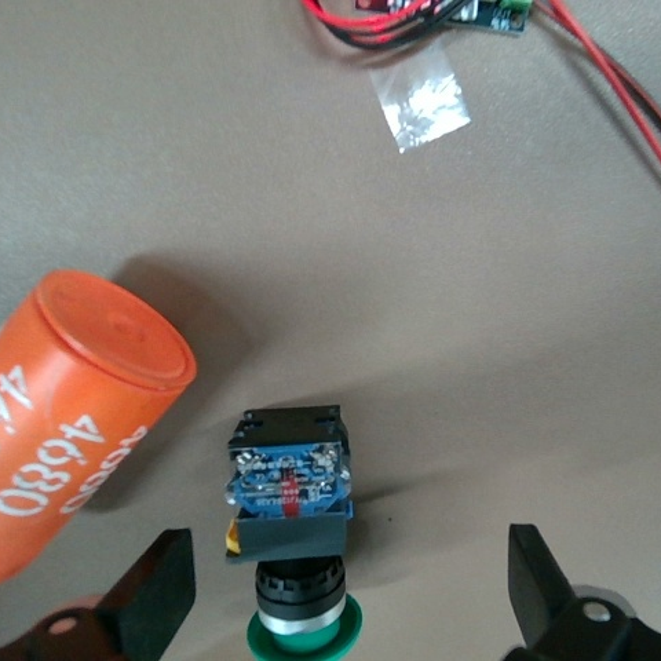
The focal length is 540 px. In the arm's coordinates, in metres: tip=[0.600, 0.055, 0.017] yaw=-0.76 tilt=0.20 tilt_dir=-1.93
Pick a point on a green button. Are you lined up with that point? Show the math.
Green button: at (291, 530)
Where the gripper would land: (353, 491)
Error right in the picture ≈ -0.019 m
Error up in the picture ≈ 0.005 m, after correcting for the viewing angle (in raw pixels, the point is below the landing spot)
Picture right, in the arm's axes = (cos(yaw), sin(yaw)) = (cos(-0.76), sin(-0.76)) = (0.725, -0.689)
Picture up, in the arm's axes = (-sin(yaw), cos(yaw)) = (0.689, 0.725)
Move = error right * picture right + error up * picture up = -0.019 * (0.725, -0.689) + 0.005 * (0.689, 0.725) = (-0.010, 0.017) m
Target = tip + move = (0.600, 0.055) + (-0.010, 0.017) = (0.590, 0.072) m
Length of the move = sqrt((-0.010)^2 + 0.017^2) = 0.01972 m
Lined up (within 0.02 m)? 0.01972 < 0.02, so yes
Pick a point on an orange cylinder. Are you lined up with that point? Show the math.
Orange cylinder: at (47, 427)
Where the gripper would land: (353, 491)
Error right in the picture ≈ -0.073 m
Error up in the picture ≈ 0.051 m
Picture right, in the arm's axes = (cos(yaw), sin(yaw)) = (cos(-0.76), sin(-0.76)) = (0.725, -0.689)
Picture up, in the arm's axes = (-sin(yaw), cos(yaw)) = (0.689, 0.725)
Move = error right * picture right + error up * picture up = -0.073 * (0.725, -0.689) + 0.051 * (0.689, 0.725) = (-0.018, 0.087) m
Target = tip + move = (0.600, 0.055) + (-0.018, 0.087) = (0.582, 0.142) m
Length of the move = sqrt((-0.018)^2 + 0.087^2) = 0.089 m
Lined up (within 0.02 m)? 0.089 >= 0.02, so no
